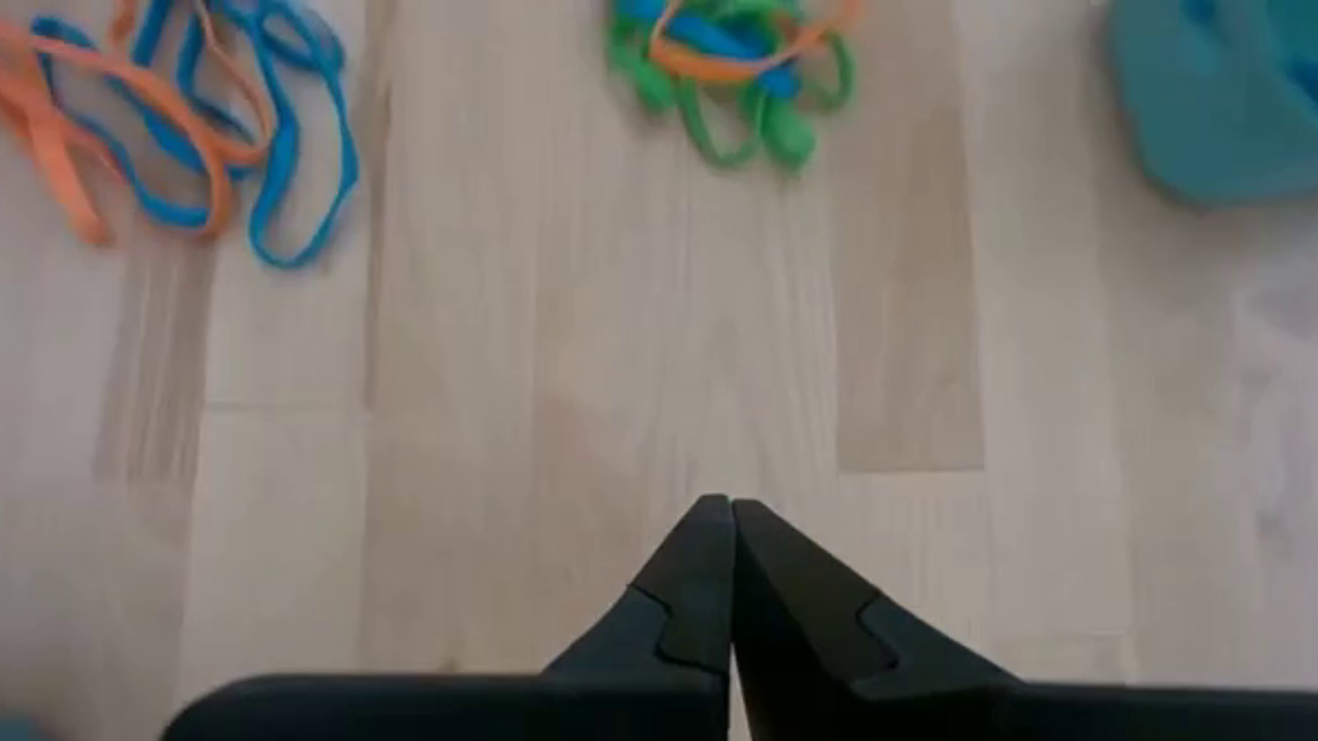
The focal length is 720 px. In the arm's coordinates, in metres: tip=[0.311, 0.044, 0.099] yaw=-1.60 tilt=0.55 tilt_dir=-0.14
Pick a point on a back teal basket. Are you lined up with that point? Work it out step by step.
Back teal basket: pixel (1243, 69)
Going straight down, the gripper lands at: (682, 532)
Error right in the image ≈ 0.149 m
Error up in the image ≈ 0.123 m
Image right, in the arm's axes = (cos(yaw), sin(yaw)) = (cos(-1.60), sin(-1.60)) = (-0.029, -1.000)
Image up, in the arm's axes = (-sin(yaw), cos(yaw)) = (1.000, -0.029)
Move = error right × image right + error up × image up = 0.149 × (-0.029, -1.000) + 0.123 × (1.000, -0.029) = (0.119, -0.153) m
New position = tip + move = (0.311, 0.044) + (0.119, -0.153) = (0.430, -0.109) m
Length of the move = √(0.119² + (-0.153)²) = 0.194 m
Lined up (within 0.02 m)? 0.194 ≥ 0.02, so no
